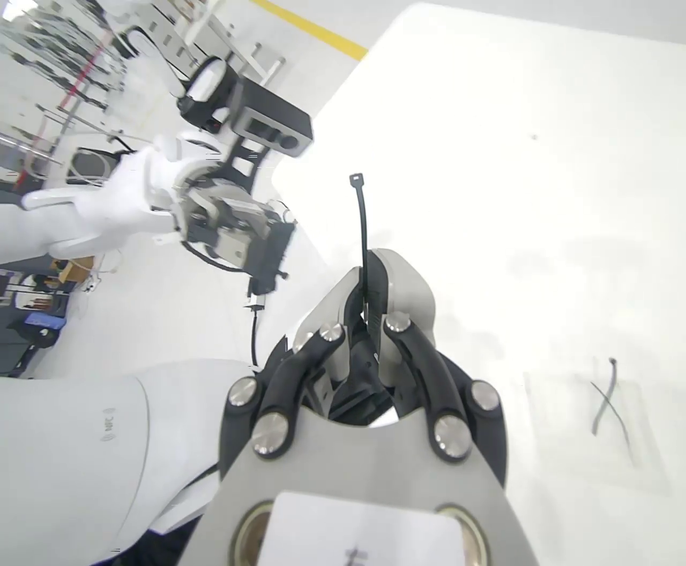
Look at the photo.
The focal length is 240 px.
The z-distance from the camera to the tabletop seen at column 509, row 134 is 40.3 cm.
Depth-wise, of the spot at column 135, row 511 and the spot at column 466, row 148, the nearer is the spot at column 135, row 511.
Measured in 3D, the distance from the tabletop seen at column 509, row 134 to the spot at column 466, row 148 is 6.7 cm.
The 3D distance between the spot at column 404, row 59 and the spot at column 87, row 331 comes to 449.7 cm.
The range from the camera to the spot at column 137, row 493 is 29.7 cm.
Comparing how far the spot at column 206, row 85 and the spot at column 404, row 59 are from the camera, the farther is the spot at column 206, row 85.
